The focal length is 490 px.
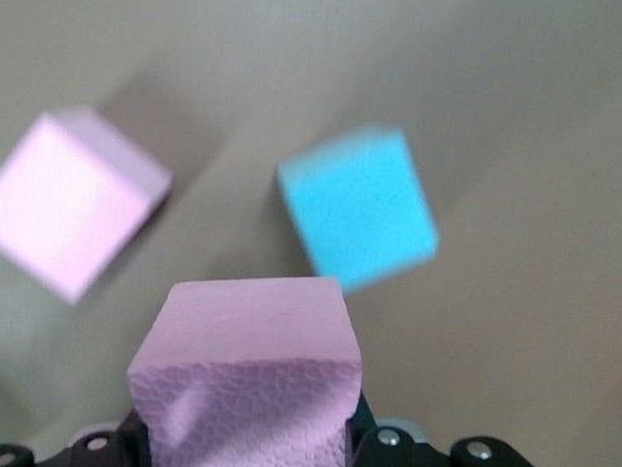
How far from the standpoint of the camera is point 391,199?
23.1cm

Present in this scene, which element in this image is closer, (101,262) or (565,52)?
(101,262)

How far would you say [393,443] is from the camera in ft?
0.38

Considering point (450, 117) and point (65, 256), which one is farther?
point (450, 117)

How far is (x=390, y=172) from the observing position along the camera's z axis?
227mm

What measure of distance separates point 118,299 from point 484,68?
254mm

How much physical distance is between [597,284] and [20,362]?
36.7cm

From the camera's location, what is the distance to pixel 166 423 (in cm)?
12.2

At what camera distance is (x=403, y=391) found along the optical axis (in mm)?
329

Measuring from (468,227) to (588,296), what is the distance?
9.7cm

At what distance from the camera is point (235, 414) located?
0.12 meters

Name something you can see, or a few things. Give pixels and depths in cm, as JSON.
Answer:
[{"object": "pink block", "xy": [248, 386], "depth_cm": 12.1}]

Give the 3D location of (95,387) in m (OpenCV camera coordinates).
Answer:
(-0.136, 0.098, 0.306)

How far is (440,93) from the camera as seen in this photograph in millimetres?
279

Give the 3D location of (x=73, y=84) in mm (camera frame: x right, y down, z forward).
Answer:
(-130, -82, 257)

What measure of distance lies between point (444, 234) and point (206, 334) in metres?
0.20

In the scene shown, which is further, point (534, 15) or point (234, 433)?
point (534, 15)

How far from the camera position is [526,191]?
0.986ft
